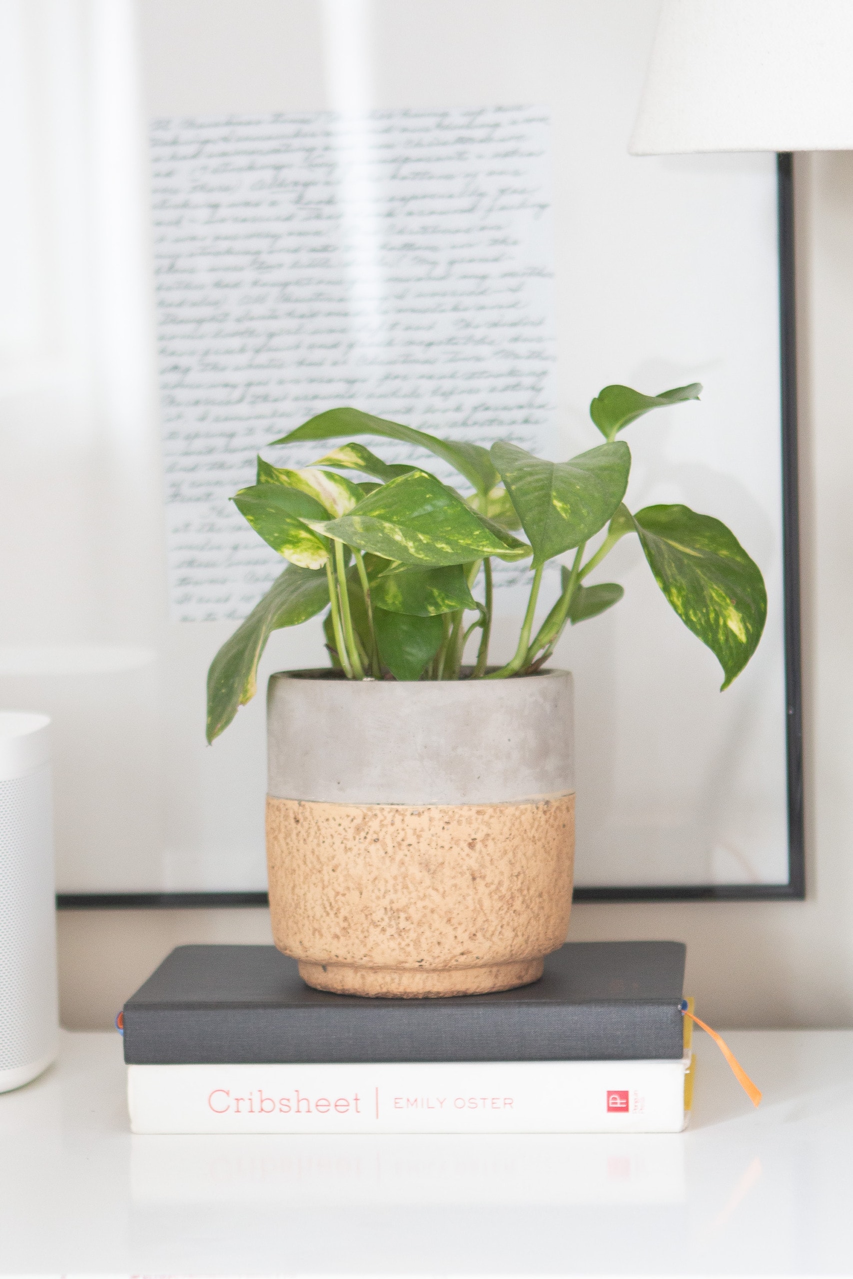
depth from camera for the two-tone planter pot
approx. 76 cm
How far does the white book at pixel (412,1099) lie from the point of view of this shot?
approx. 77 cm
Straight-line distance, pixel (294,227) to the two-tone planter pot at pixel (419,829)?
approx. 32 cm
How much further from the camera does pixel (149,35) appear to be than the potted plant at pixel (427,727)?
approx. 14 cm
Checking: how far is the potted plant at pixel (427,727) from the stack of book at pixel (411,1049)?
approx. 14 cm
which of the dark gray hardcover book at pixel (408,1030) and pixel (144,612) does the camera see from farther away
pixel (144,612)
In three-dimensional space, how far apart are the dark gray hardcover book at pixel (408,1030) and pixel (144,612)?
approx. 27 cm
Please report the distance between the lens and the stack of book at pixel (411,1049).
approx. 77 cm
